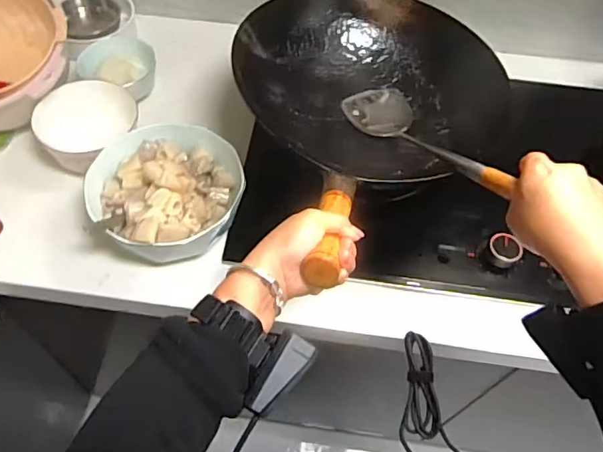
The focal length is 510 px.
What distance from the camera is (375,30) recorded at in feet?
2.62

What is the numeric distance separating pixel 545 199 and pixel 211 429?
312mm

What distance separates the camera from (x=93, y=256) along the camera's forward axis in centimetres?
68.5

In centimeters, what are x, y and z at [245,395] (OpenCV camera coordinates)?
(-4.4, 13.3, 39.8)

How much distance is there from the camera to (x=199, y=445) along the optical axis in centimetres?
37.7

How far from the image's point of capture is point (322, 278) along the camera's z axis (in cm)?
42.6

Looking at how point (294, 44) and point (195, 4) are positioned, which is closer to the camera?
point (294, 44)

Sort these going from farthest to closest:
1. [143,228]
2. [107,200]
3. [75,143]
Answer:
[75,143] > [107,200] > [143,228]

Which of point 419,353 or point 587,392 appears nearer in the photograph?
point 587,392

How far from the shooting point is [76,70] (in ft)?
2.72

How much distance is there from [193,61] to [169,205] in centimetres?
44.0

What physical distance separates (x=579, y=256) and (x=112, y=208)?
21.16 inches

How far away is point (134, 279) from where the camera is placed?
27.28 inches

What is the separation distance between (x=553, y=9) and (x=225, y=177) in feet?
2.18

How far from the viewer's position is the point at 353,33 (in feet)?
2.61

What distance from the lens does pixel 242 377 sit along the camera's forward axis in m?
0.39

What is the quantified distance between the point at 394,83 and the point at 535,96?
21.4 centimetres

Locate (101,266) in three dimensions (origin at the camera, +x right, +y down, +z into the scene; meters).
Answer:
(-0.275, 0.056, 0.686)

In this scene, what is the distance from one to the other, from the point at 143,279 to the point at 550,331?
0.50 metres

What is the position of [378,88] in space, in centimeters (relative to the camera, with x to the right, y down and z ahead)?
(11.8, -21.2, 79.3)

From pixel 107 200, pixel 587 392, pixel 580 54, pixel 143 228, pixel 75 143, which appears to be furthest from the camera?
pixel 580 54

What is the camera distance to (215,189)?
712mm

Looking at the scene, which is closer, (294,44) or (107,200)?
(107,200)
